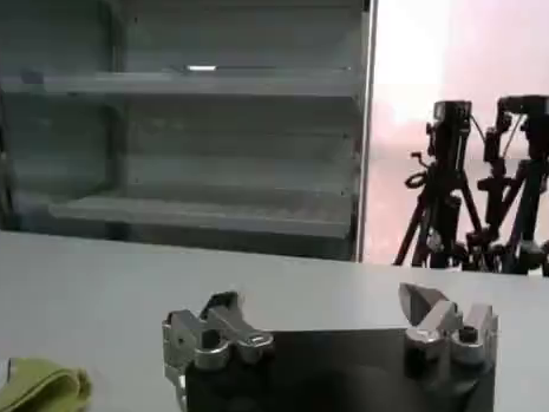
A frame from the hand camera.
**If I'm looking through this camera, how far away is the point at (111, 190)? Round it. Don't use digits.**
five feet

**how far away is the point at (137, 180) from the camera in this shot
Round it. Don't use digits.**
five feet

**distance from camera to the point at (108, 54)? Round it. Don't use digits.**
five feet

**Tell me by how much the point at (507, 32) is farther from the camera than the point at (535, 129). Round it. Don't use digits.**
one foot

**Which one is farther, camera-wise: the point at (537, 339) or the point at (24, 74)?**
the point at (24, 74)

